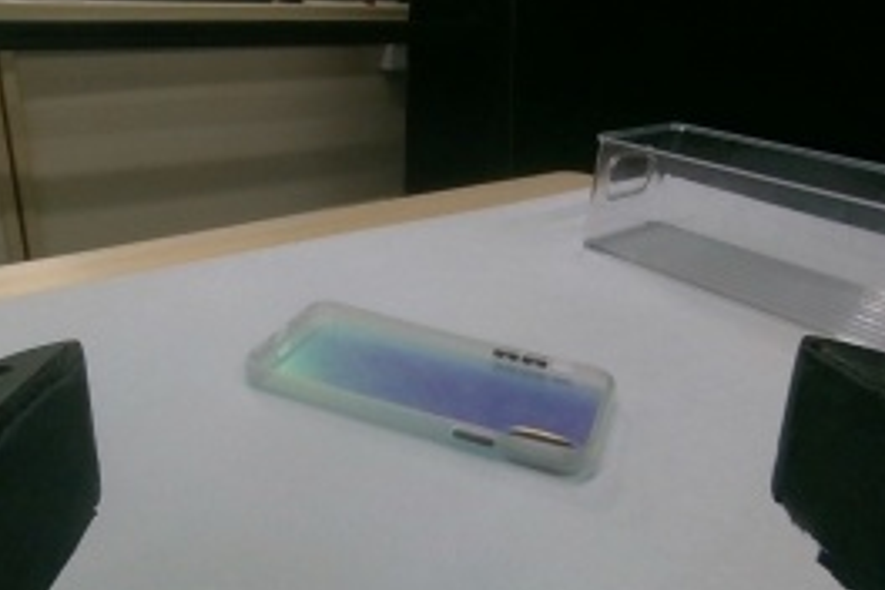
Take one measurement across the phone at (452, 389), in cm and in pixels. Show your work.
True span ≈ 15.0 cm
Opposite edges: (263, 342), (605, 427)
Span in the image = √((605 - 263)² + (427 - 342)²) = 352 px
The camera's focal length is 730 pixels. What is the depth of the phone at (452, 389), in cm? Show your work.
Distance from the camera = focal length · true span / span in the image = 730 · 15.0 / 352 = 31.1 cm
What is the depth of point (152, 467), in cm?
25.6
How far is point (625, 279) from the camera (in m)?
0.44
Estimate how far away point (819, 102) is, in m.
0.94
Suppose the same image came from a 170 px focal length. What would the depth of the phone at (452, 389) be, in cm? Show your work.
Distance from the camera = focal length · true span / span in the image = 170 · 15.0 / 352 = 7.2 cm
